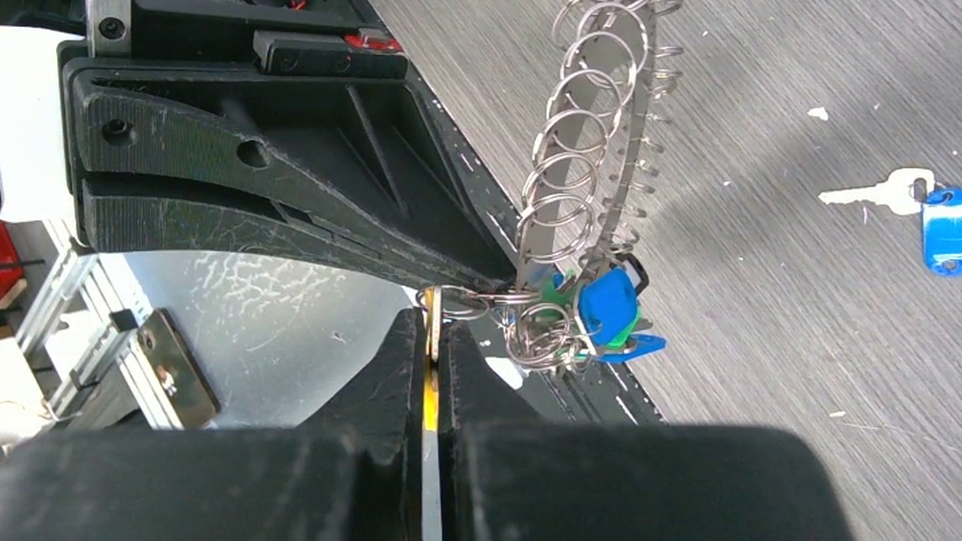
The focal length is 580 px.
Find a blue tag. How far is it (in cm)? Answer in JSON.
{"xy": [947, 206], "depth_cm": 31.2}
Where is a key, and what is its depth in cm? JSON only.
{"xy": [893, 193], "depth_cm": 32.5}
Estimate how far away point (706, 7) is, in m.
0.358
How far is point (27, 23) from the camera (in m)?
0.189
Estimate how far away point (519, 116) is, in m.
0.431
